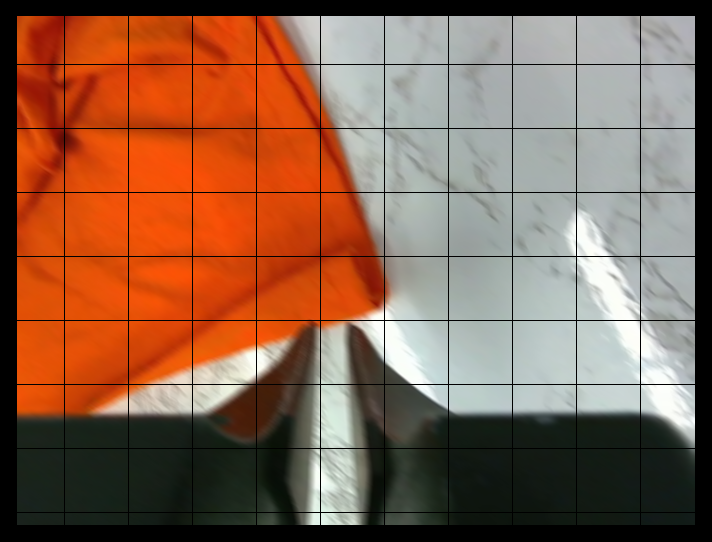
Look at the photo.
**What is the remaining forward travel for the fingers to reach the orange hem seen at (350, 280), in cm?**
3.7 centimeters

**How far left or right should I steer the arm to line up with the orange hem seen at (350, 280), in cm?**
0.8 centimeters to the right

